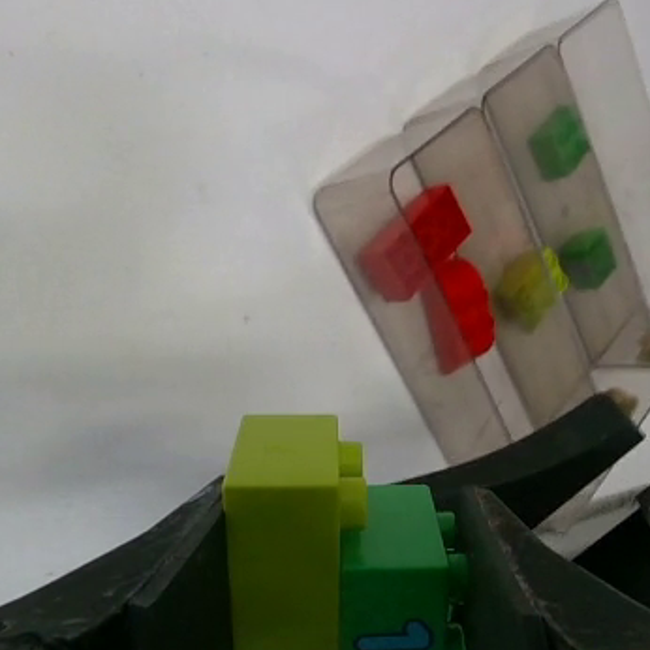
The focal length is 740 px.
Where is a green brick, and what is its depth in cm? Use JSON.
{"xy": [399, 609], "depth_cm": 12.9}
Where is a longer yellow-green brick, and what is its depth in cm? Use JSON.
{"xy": [286, 590], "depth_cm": 12.6}
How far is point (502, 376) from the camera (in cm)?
47.8
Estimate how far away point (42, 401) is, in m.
0.29
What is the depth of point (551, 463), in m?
0.22
